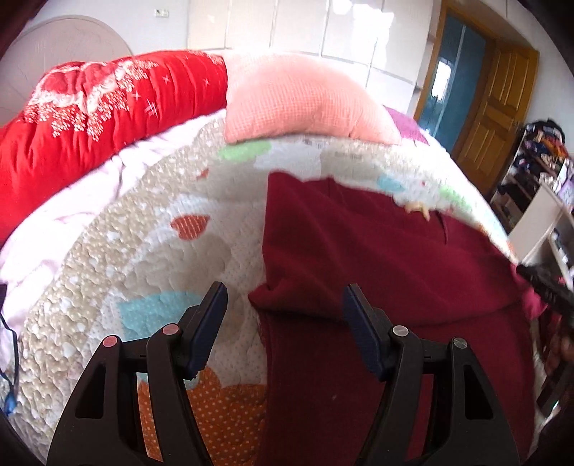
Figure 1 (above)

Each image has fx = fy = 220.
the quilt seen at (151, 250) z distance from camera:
19.6 cm
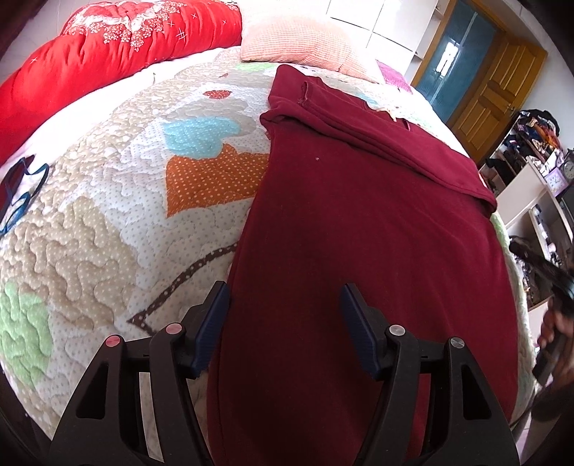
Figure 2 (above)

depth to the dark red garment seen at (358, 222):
16.8 cm
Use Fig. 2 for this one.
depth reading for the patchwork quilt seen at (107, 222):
12.9 cm
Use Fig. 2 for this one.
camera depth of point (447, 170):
25.9 cm
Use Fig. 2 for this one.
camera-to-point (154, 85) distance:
26.3 cm
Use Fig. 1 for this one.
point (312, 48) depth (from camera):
130.1 cm
